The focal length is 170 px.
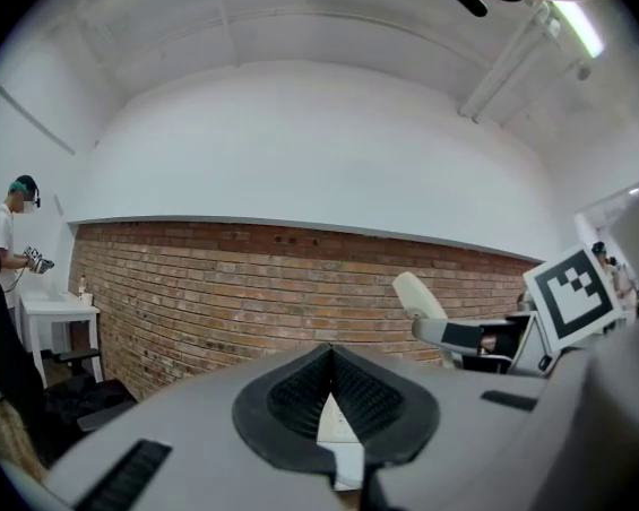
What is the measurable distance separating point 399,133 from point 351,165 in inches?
19.02

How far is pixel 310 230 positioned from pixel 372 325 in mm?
600

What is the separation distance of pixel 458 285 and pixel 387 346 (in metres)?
0.60

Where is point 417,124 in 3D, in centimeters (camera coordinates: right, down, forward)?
(69.7, -96.0, 95.2)

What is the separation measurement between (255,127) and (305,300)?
1067mm

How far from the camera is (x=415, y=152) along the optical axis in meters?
0.89

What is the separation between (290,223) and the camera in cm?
79.7

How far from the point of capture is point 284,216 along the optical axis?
2.520 feet

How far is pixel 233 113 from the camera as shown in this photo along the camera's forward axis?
91.6cm

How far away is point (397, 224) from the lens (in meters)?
0.78

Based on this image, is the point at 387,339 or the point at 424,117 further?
the point at 424,117

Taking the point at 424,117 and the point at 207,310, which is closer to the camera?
the point at 207,310

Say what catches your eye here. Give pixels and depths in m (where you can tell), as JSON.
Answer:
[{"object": "handset", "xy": [421, 300], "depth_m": 0.182}, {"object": "person", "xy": [2, 230]}]

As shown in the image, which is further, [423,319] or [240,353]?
[240,353]

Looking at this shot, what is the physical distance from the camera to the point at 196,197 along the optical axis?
782 millimetres

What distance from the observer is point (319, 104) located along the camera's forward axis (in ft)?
3.10

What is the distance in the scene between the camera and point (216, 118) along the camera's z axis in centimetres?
90.9

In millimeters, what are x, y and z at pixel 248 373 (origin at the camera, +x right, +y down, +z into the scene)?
(-33, 53, 65)
